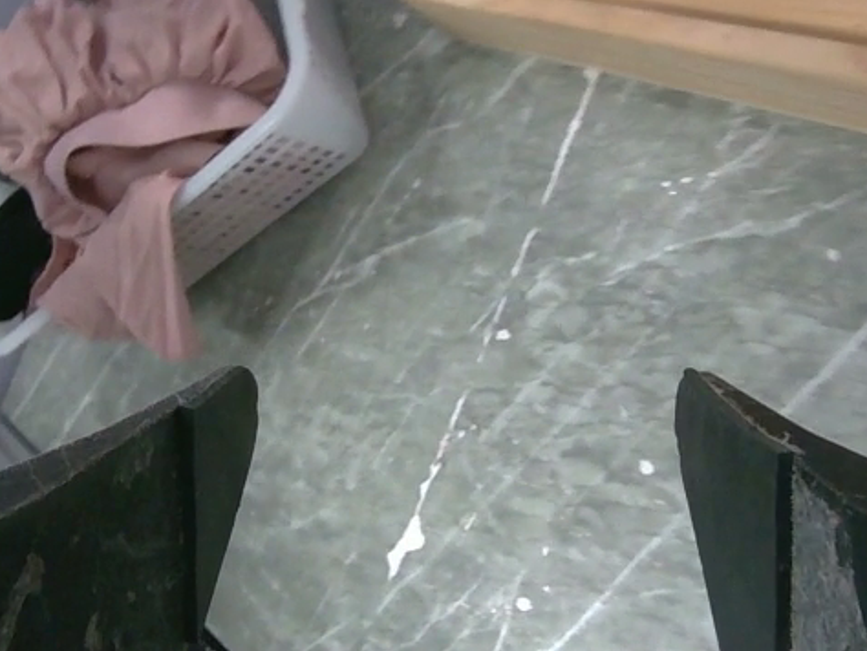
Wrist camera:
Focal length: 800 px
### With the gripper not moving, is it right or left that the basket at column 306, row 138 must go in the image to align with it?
right

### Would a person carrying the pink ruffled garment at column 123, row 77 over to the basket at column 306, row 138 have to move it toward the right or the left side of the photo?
right

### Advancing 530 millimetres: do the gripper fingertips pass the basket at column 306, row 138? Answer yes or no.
yes

